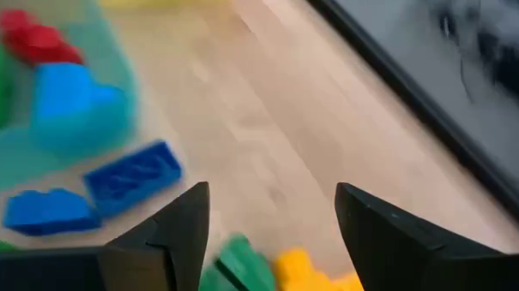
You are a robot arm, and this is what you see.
Q: How far left or right of the fingertips is the blue brick at pixel (121, 183)?
A: 10.2 centimeters left
Q: How far is it, along the gripper's heading, from the fingertips to the blue brick at pixel (121, 183)?
A: Around 8.1 centimeters
